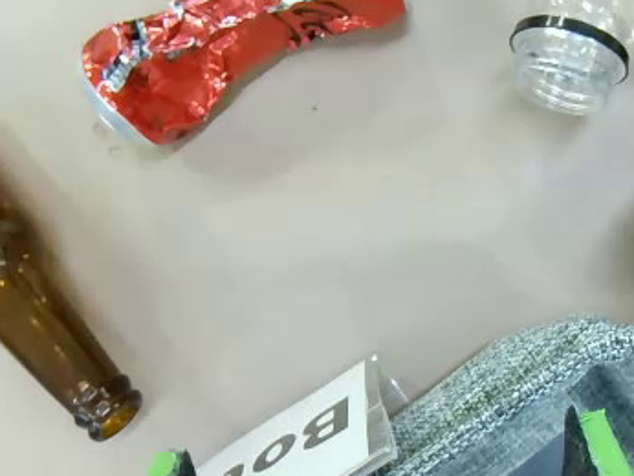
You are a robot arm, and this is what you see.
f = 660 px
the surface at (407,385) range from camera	9.6 inches.
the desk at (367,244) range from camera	10.0 inches.
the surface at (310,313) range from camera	10.0 inches.
